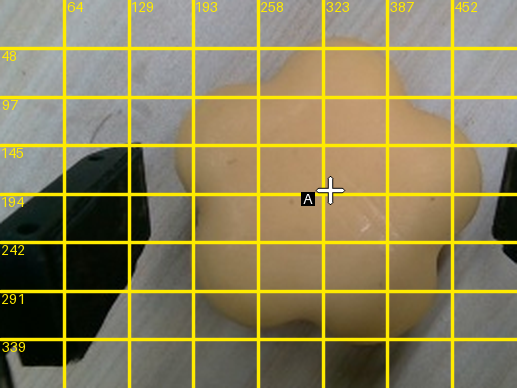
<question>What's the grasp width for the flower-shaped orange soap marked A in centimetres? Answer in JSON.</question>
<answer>{"result_cm": 5.8}</answer>
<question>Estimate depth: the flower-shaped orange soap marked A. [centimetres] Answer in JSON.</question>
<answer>{"result_cm": 7.7}</answer>
